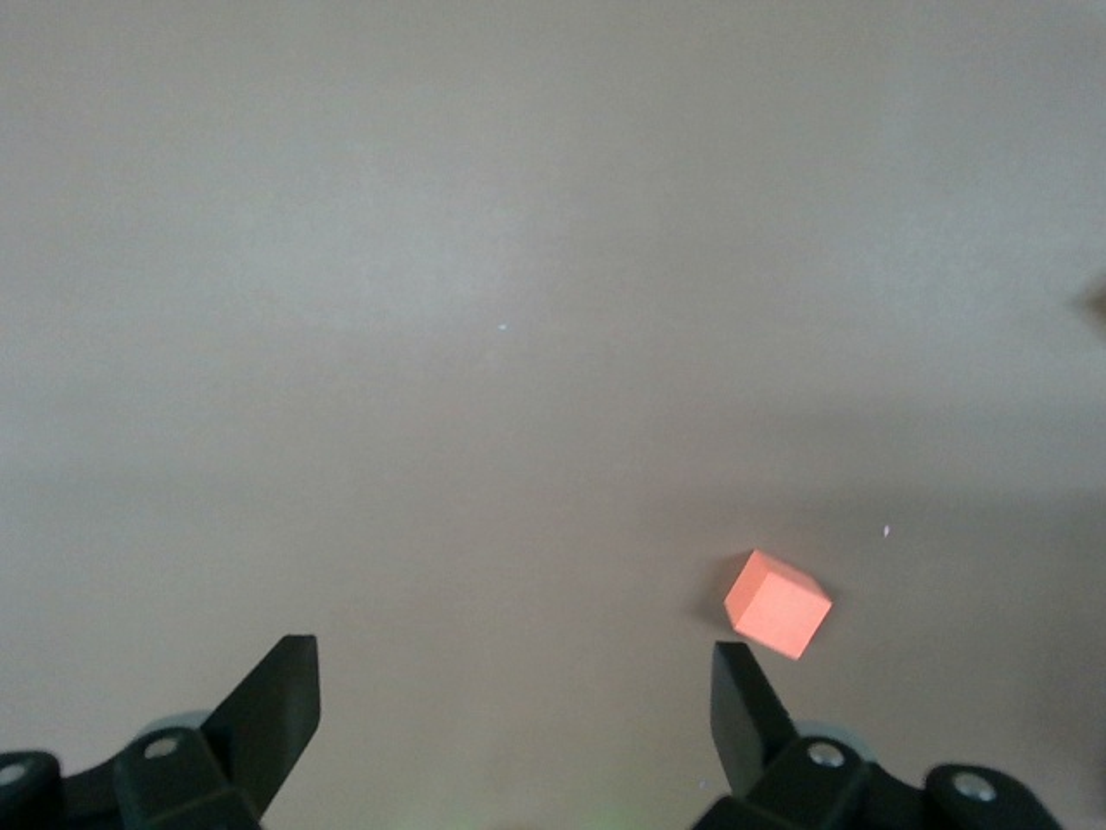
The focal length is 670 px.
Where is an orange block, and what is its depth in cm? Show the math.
Location: (778, 606)
Opposite edges: (758, 641), (794, 569)
Apparent span = sqrt((794 - 758)^2 + (641 - 569)^2) = 80 px
True span ≈ 7.1 cm
Depth = focal length * true span / apparent span = 670 * 7.1 / 80 = 59.5 cm
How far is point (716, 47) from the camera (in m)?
0.572
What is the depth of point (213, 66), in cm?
60.5
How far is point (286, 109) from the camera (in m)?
0.606
